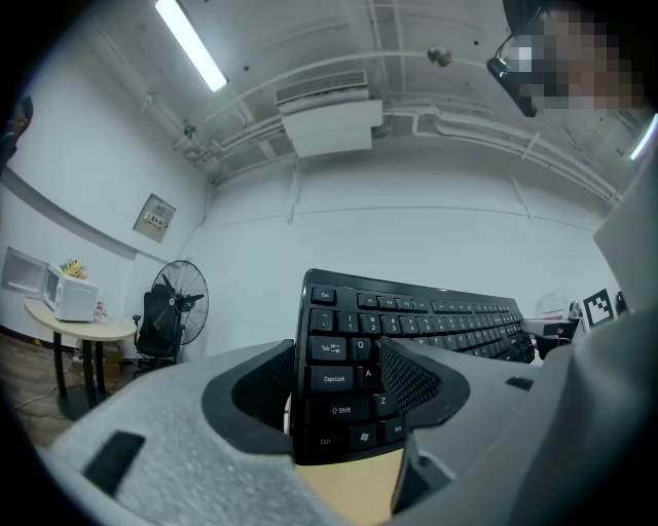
**Question:** Check whether pixel (452, 269) lies at a greater depth than pixel (303, 264).
**Answer:** No.

**Question:** From where this photo was taken, how far away is pixel (222, 292), in inches? Digits only.
**Answer:** 51.1

**Question:** Is pixel (291, 235) less than 30 in from the camera?
**Answer:** No.

